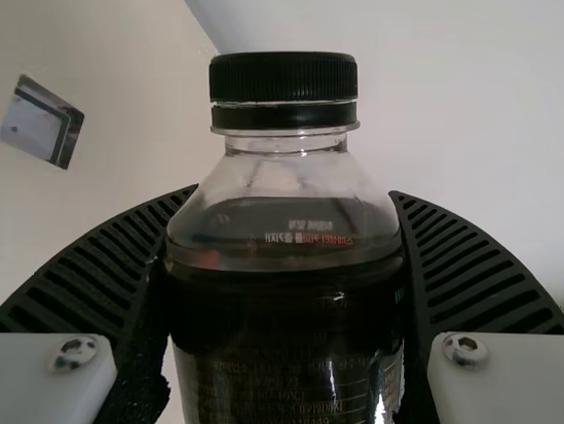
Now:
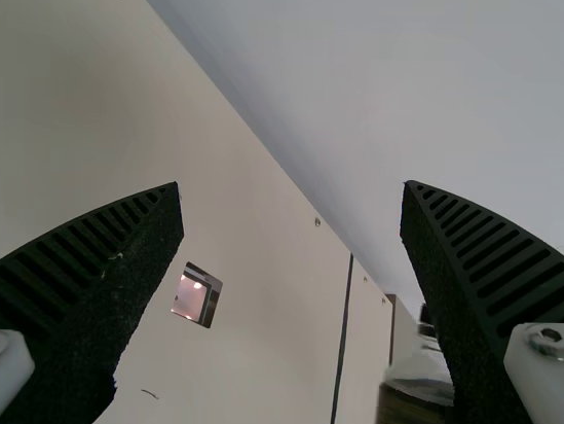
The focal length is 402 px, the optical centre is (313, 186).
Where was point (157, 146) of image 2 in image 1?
out of view
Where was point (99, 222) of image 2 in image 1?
on the gripper
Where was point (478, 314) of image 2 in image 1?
on the gripper
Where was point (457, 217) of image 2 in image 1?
on the gripper
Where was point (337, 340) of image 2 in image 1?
hidden
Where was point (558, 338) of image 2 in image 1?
on the gripper
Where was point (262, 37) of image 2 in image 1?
out of view
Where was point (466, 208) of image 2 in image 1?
on the gripper
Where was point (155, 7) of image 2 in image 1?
out of view
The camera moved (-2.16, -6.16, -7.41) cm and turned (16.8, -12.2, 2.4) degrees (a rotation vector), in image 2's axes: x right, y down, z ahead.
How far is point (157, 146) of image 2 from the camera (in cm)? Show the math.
In image 1: out of view, so can't triangulate
Depth: about 38.1 cm
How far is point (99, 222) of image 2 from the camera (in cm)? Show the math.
In image 1: it moves with the camera, so can't triangulate
Depth: about 10.3 cm
